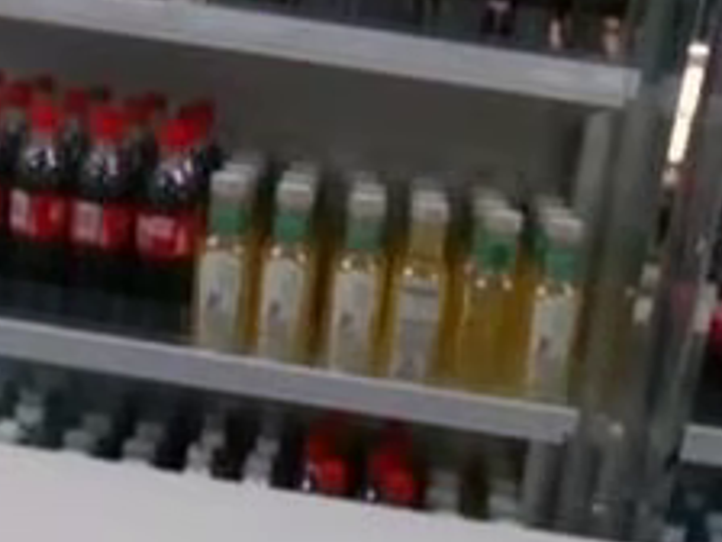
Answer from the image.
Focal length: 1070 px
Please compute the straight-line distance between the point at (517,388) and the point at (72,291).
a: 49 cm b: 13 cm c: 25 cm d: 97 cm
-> a
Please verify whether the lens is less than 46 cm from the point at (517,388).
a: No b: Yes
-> a
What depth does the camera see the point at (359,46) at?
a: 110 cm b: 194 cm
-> a
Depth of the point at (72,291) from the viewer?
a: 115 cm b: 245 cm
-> a
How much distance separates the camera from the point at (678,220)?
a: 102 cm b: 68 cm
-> a
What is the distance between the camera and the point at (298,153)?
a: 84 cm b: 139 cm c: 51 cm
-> b
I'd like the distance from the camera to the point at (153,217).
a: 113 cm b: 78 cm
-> a
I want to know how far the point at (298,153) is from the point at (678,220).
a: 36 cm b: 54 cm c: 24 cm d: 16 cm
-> b
